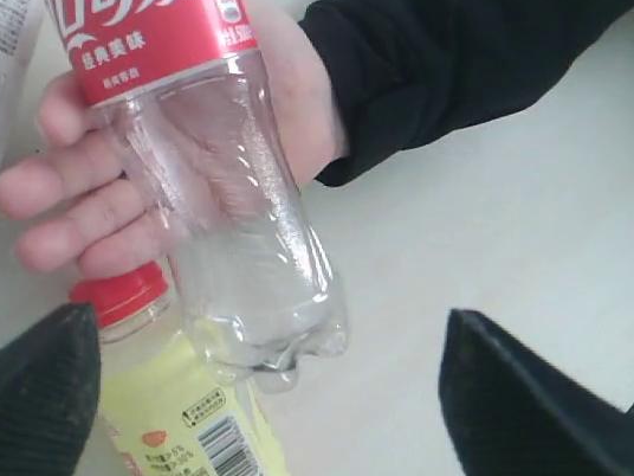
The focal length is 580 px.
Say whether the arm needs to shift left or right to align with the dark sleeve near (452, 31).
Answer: right
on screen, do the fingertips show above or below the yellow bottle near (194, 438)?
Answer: Above
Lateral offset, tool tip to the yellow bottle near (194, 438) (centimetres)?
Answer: left by 3.4
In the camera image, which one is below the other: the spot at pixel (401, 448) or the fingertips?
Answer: The spot at pixel (401, 448)
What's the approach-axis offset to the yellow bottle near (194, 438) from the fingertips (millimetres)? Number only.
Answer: 95
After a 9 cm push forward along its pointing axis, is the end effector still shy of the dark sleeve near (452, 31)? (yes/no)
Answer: Yes
